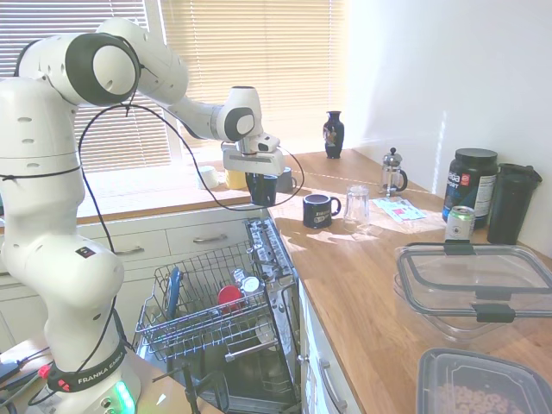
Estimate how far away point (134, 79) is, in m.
0.542
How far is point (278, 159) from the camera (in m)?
0.977
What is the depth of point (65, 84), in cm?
50.9
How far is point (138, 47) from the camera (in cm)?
59.5
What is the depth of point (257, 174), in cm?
104.0
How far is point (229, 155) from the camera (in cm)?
104.3
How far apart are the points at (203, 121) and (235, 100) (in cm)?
9.9
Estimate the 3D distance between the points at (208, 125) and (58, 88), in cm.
38.9
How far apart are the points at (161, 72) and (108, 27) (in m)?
0.107
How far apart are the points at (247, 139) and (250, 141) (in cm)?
1.0
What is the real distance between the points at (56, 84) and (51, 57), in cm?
3.7
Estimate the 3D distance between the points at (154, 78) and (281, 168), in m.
0.453
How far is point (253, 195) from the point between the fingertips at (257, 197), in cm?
2.0
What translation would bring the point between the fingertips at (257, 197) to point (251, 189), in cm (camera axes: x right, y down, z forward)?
-1.8, -2.7, -2.2
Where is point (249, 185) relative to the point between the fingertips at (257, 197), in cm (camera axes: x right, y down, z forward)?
-2.3, -4.0, -2.8
